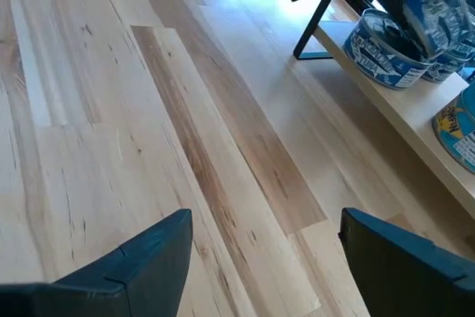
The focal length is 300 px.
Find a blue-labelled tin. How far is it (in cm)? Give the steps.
Position in the image: (384, 55)
Edges: (357, 23), (411, 83)
Size in the image = √((411 - 357)² + (83 - 23)²) = 81 px
Real size ≈ 7.8 cm
Depth = focal length × real size / size in the image = 300 × 7.8 / 81 = 28.9 cm
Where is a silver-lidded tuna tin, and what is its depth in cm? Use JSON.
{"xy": [472, 45], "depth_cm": 31.3}
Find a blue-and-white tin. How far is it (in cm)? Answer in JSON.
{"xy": [449, 64], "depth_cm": 32.9}
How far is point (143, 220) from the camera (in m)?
0.180
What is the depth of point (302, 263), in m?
0.203
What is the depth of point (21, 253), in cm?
14.7
